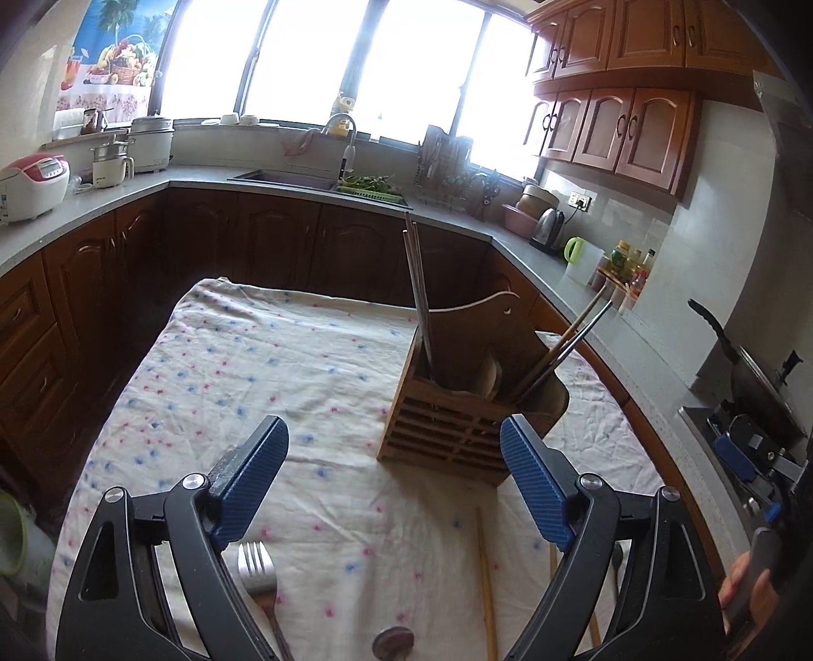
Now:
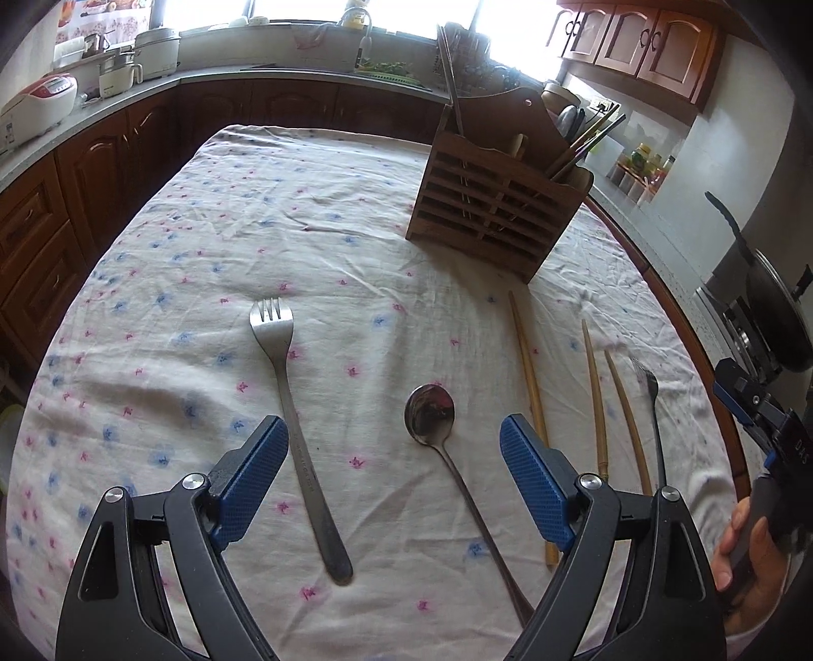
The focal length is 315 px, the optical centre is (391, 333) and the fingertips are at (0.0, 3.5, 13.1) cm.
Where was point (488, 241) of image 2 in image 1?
[457, 462]
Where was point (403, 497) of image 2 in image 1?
out of view
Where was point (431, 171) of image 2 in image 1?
[400, 411]
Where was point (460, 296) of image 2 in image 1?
[426, 525]
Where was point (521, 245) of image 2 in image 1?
[491, 463]
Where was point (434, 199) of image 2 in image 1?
[404, 434]
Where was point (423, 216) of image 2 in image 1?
[392, 446]
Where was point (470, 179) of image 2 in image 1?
[439, 419]
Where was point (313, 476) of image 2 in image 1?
out of view
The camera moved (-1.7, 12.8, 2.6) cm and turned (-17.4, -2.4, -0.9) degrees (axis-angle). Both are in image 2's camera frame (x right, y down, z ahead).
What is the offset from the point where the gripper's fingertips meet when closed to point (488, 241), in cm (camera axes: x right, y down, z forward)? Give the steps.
Same point in image 1: (457, 462)
Lens distortion: too large to triangulate
Depth ≈ 29.0 cm
Right of the camera ≈ 9.6 cm
Down from the camera ≈ -9.0 cm
Offset = (right, down, depth) - fingertips = (9.6, -9.0, 29.0) - (0.0, 3.5, 13.1) = (9.6, -12.5, 15.9) cm
Between the fingers? no
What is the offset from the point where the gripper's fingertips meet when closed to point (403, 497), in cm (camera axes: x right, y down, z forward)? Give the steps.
Same point in image 1: out of view, so can't triangulate
Depth ≈ 15.3 cm
Right of the camera ≈ 0.7 cm
Down from the camera ≈ 8.8 cm
Offset = (right, down, depth) - fingertips = (0.7, 8.8, 15.3) - (0.0, 3.5, 13.1) = (0.7, 5.3, 2.2) cm
Between the fingers? no
